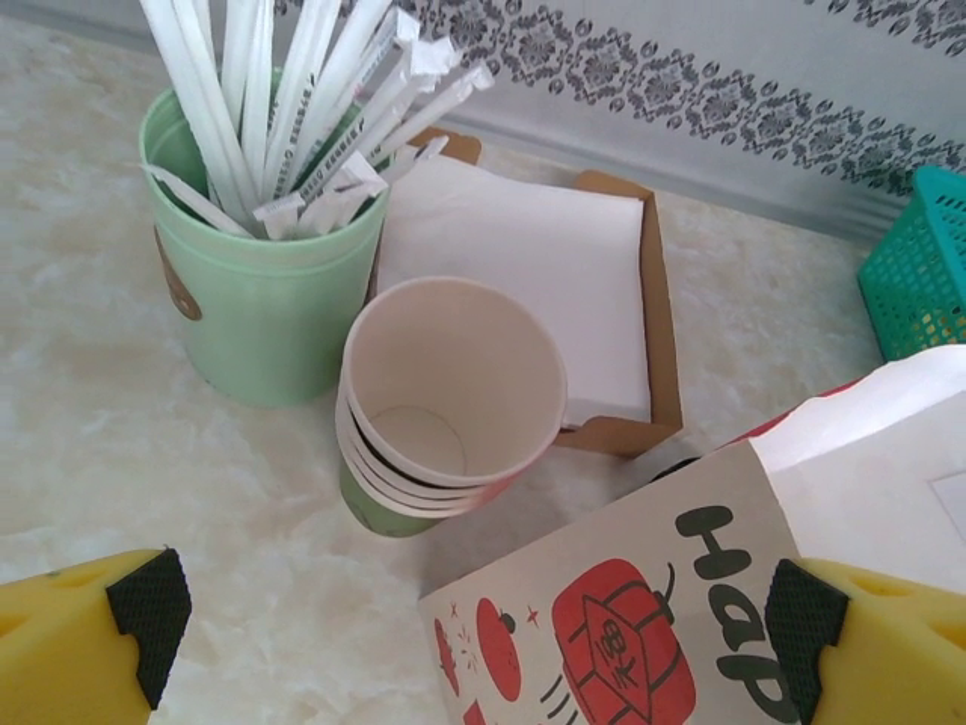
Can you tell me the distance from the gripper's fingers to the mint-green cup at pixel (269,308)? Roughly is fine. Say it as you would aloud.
Eight inches.
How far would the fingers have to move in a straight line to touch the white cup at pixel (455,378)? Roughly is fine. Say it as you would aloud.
Eight inches.
